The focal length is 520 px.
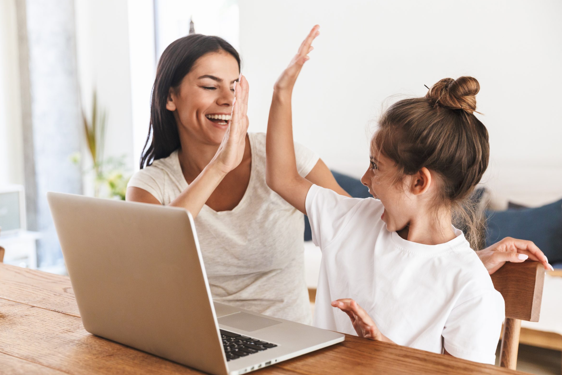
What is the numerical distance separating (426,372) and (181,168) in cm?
97

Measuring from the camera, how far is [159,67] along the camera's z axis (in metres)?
1.48

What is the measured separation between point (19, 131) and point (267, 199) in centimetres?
321

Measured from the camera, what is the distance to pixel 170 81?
146 centimetres

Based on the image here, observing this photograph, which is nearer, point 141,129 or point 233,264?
point 233,264

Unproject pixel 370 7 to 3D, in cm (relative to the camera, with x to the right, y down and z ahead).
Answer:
(60, -119, 348)

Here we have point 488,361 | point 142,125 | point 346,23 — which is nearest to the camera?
point 488,361

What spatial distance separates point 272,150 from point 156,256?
2.19ft

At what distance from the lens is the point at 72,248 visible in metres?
0.79

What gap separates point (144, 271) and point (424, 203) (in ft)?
2.08

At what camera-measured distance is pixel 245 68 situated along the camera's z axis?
394 centimetres

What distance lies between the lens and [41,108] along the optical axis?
3936 millimetres

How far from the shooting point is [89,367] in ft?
2.34

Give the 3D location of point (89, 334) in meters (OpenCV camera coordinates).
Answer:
(-0.32, 0.24, 0.85)

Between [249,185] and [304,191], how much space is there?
8.2 inches

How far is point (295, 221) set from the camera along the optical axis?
1480 mm

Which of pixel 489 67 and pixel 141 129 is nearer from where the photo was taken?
pixel 489 67

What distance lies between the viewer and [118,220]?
0.68m

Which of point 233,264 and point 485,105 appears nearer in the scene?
point 233,264

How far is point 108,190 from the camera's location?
4077 mm

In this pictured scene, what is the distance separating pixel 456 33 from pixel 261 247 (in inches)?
96.1

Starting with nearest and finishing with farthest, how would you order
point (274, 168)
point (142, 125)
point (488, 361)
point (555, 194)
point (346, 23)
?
point (488, 361) < point (274, 168) < point (555, 194) < point (346, 23) < point (142, 125)

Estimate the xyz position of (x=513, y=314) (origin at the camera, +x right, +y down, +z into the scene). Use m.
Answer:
(0.41, 0.22, 0.93)
